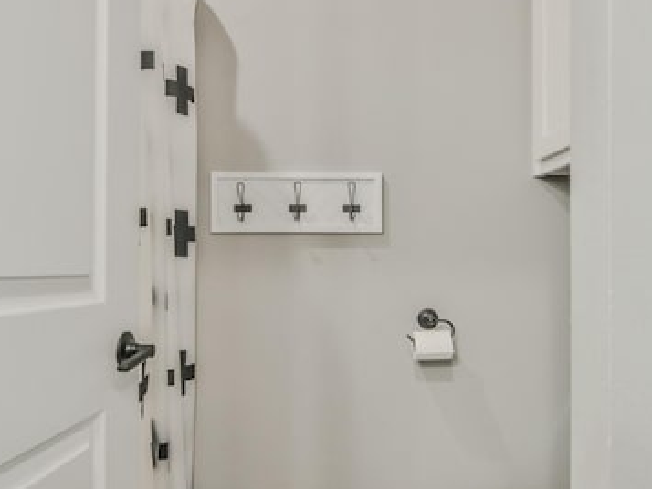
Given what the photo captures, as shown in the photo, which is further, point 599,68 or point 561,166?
point 561,166

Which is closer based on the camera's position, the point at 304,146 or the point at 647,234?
the point at 647,234

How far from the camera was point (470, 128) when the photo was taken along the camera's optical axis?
1.72m

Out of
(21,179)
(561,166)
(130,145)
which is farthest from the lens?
(561,166)

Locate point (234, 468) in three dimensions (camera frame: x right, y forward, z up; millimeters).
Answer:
(-300, 1686, -746)

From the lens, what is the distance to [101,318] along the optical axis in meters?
0.86

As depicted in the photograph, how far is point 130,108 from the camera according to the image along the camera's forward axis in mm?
971

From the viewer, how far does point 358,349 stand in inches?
66.7

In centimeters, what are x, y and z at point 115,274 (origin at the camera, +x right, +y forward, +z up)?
(-37, 92, -5)

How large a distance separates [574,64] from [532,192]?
3.10 feet

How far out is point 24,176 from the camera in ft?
2.29

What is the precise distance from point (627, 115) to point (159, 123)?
46.8 inches

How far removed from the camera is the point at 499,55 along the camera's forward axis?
1.72 m

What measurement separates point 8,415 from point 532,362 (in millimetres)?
1523

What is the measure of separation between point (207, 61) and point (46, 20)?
105 centimetres

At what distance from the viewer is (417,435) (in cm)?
168

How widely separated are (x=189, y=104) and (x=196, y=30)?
0.32 metres

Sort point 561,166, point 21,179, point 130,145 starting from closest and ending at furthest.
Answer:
point 21,179, point 130,145, point 561,166

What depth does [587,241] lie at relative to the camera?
0.78 m

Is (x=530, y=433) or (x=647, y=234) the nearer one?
(x=647, y=234)

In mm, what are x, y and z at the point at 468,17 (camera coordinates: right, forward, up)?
(490, 1724, 774)

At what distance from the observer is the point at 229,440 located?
1691mm

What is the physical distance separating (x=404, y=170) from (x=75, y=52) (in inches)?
44.1
